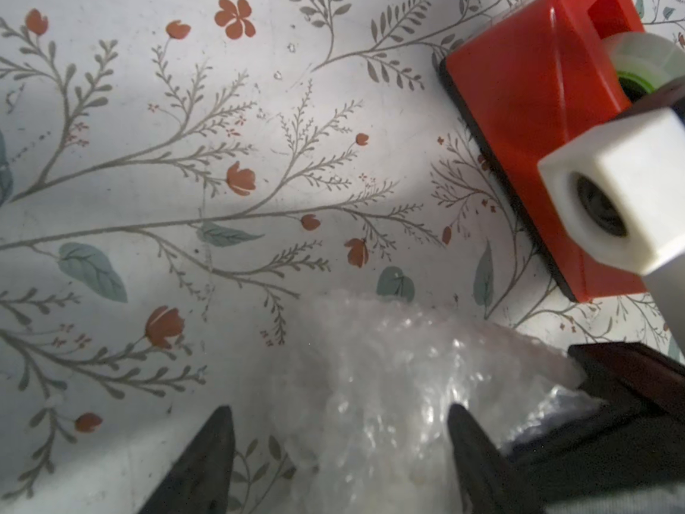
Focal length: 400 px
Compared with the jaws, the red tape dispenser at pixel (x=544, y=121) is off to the right.
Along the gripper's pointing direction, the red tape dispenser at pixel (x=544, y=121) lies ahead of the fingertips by 115mm.
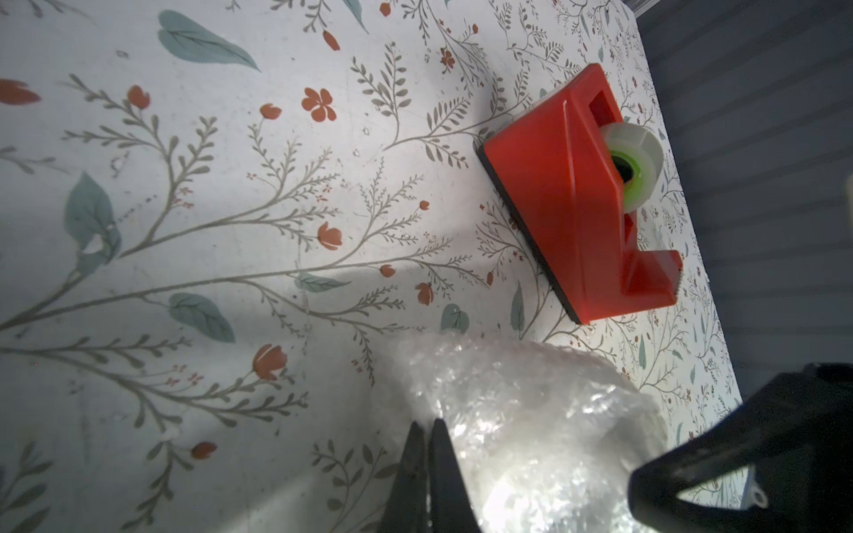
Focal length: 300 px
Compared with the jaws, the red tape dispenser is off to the right.
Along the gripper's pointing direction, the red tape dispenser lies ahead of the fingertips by 118mm.
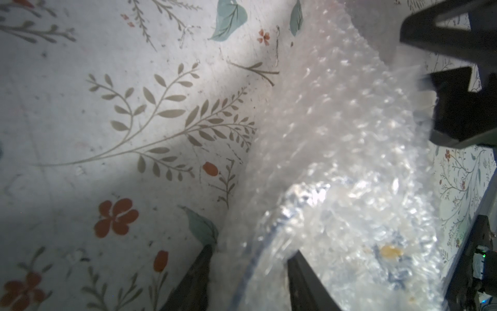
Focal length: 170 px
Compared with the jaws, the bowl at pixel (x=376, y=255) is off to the right.
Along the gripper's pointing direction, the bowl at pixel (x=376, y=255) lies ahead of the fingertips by 7mm.
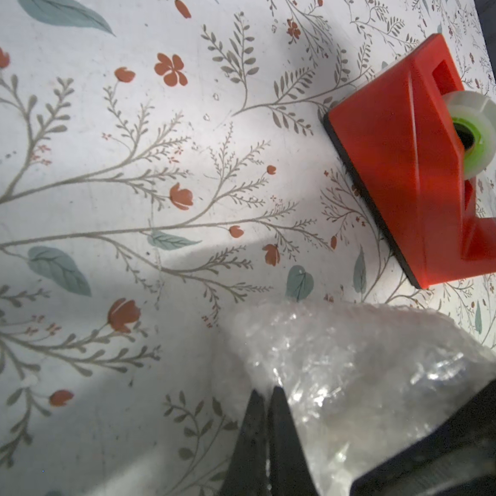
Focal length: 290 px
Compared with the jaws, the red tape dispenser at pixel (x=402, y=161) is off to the right.
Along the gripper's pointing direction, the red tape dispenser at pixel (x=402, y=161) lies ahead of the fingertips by 122mm.
